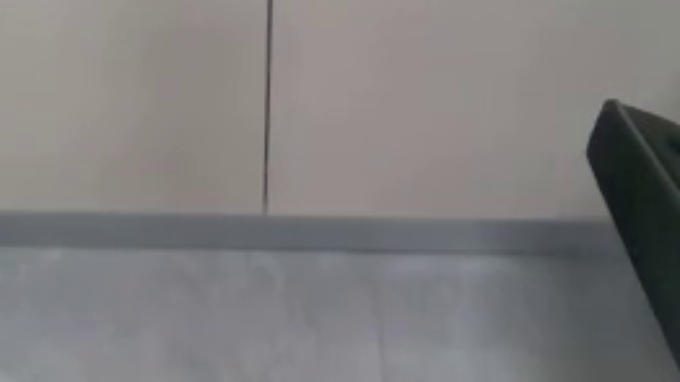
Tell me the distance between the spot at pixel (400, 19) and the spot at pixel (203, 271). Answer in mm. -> 415 mm
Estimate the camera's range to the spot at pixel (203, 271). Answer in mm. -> 995 mm
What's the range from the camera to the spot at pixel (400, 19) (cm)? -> 73.6 cm
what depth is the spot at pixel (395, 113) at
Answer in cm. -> 81.4 cm
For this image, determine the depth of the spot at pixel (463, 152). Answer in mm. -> 856 mm
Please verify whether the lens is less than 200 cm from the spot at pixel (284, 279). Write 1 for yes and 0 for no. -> 1
